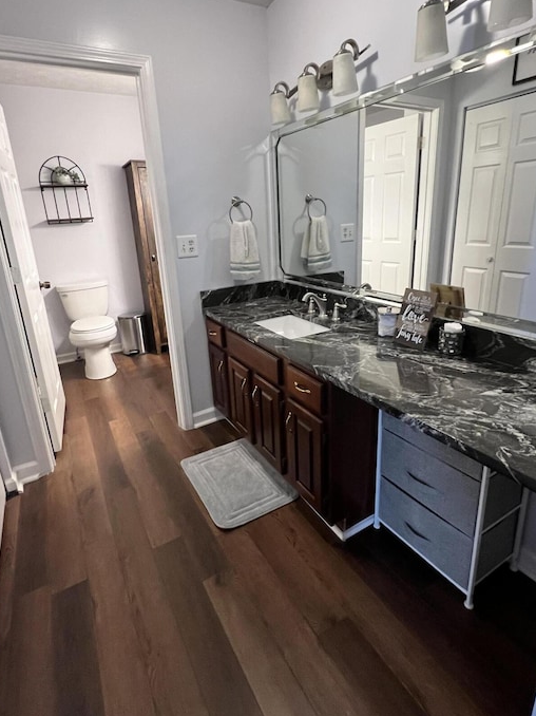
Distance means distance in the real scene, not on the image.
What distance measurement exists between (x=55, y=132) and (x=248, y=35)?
2.08m

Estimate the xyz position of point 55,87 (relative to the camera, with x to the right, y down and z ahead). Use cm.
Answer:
(-183, -234, 301)

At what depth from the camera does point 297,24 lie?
1869 mm

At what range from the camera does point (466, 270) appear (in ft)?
4.79

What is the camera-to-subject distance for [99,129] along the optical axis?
3.28m

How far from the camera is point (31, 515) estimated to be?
190 cm

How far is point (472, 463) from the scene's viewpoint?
4.15 ft

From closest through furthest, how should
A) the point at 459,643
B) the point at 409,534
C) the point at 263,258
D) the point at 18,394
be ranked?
the point at 459,643
the point at 409,534
the point at 18,394
the point at 263,258

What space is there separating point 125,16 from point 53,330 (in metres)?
2.71

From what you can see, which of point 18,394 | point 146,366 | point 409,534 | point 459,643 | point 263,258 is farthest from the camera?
point 146,366

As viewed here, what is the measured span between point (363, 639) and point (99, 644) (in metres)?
0.89

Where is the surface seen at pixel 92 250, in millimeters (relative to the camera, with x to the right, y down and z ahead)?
(-1717, -1060, 3554)

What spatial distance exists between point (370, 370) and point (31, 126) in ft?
11.7

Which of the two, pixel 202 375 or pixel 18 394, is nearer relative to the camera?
pixel 18 394

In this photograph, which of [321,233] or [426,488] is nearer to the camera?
[426,488]

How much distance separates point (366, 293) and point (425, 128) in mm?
770

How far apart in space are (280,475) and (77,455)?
1.24 metres

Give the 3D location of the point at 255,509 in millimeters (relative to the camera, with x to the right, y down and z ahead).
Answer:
(-62, 715, 1883)

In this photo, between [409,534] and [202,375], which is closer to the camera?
[409,534]

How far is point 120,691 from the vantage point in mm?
1229

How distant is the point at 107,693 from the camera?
1224mm

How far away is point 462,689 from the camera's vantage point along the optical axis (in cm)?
122

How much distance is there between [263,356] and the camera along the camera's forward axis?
1.79 metres
